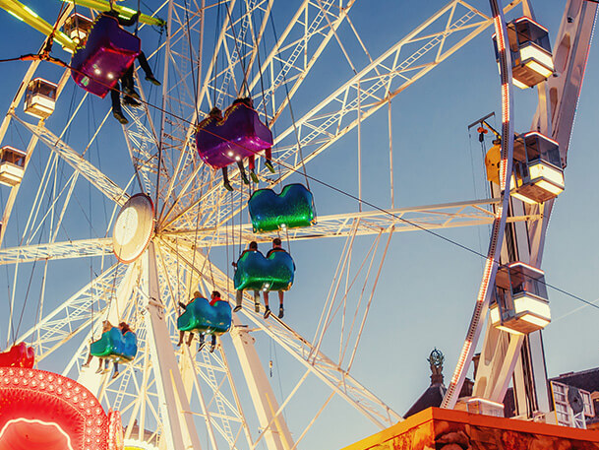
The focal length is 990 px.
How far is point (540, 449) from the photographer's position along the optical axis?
6.98 meters

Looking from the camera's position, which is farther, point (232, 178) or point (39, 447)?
point (232, 178)

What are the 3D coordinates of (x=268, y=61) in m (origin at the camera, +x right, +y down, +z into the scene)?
(-0.57, -2.92, 17.71)

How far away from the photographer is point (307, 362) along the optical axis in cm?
1645

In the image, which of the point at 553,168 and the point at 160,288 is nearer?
the point at 553,168

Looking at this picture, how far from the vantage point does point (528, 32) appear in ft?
49.4

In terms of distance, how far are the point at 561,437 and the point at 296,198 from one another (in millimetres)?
6545

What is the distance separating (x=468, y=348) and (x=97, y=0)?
23.0 feet

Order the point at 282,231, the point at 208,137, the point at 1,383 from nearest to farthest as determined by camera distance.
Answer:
the point at 1,383 < the point at 208,137 < the point at 282,231

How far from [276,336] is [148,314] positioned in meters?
2.21

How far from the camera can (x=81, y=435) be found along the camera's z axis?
629cm

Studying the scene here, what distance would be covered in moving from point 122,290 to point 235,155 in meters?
6.09

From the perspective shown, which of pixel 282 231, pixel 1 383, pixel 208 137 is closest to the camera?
pixel 1 383

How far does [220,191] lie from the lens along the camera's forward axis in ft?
57.7

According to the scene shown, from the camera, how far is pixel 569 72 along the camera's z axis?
15676 mm

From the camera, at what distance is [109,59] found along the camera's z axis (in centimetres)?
1096

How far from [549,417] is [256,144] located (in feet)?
19.6

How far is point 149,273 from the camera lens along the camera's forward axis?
672 inches

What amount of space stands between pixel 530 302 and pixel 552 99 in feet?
12.2

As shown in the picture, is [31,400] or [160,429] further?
[160,429]

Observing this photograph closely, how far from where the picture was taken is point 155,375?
1638 centimetres

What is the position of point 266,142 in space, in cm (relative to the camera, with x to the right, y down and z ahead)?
(-43, -104, 1253)

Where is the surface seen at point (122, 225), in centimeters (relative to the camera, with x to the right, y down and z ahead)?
(-311, 2, 1736)
